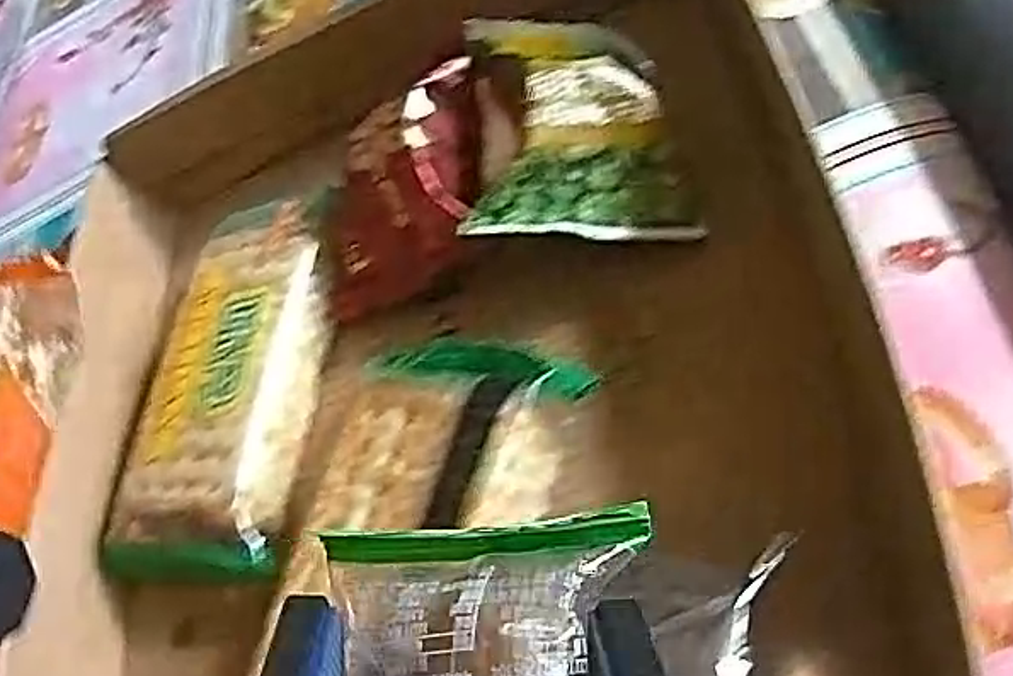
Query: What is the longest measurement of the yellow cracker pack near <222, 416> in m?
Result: Around 0.107 m.
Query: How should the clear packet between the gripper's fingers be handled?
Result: Gently, without crushing it.
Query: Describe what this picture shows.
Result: A gripper's dark fingers are around a clear packet with a green top edge, above an open cardboard box holding several other food-like packets.
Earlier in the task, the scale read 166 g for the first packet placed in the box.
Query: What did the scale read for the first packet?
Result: The scale read 166 g for the first packet.
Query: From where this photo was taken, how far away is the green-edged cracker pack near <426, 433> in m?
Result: Around 0.216 m.
